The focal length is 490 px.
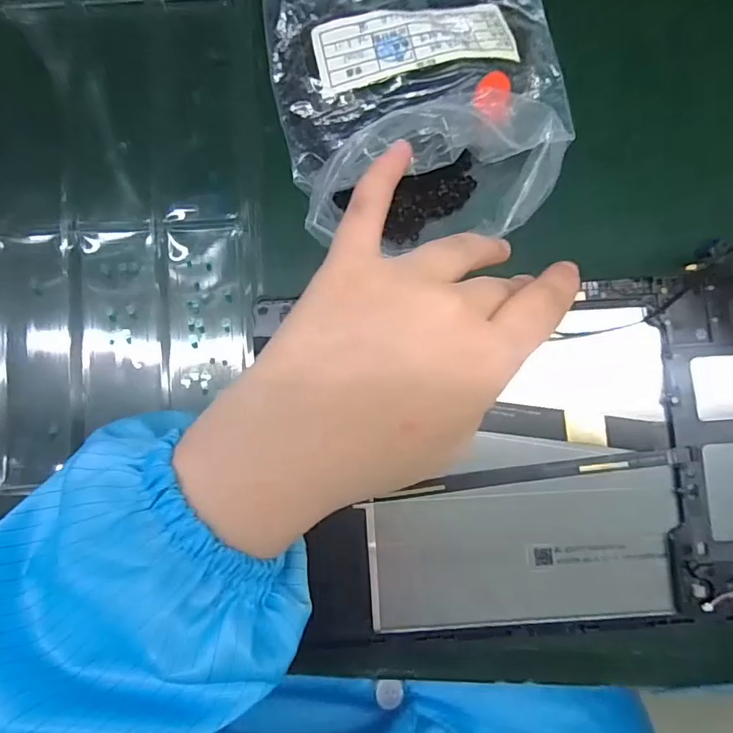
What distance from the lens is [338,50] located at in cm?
23.8

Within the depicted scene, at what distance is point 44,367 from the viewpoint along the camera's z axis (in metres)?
0.223

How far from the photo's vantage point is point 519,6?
0.260m

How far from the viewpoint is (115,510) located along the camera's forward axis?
0.137 m

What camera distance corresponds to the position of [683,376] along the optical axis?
235 mm

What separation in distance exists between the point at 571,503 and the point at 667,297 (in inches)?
3.95

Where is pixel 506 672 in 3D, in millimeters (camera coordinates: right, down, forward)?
(64, 144, 243)

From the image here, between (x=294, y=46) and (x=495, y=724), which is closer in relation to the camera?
(x=294, y=46)

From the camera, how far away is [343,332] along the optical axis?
145 millimetres

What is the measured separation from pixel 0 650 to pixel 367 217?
177 millimetres

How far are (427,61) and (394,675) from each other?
288 millimetres

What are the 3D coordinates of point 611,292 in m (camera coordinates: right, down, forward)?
(0.106, -0.033, 0.234)

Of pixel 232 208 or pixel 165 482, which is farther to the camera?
pixel 232 208

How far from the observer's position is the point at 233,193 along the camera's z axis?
0.234 meters

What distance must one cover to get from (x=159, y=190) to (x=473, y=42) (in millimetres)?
168

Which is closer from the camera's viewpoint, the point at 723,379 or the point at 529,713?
the point at 723,379

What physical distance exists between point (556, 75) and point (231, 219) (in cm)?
18.0

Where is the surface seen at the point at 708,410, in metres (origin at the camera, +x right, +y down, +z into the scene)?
(0.147, 0.019, 0.237)

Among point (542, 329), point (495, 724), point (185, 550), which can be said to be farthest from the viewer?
point (495, 724)

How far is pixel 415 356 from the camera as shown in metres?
0.148

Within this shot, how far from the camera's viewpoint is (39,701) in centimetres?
12.8

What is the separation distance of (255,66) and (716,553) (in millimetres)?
310

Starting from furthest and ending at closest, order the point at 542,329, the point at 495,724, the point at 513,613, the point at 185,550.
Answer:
1. the point at 495,724
2. the point at 513,613
3. the point at 542,329
4. the point at 185,550
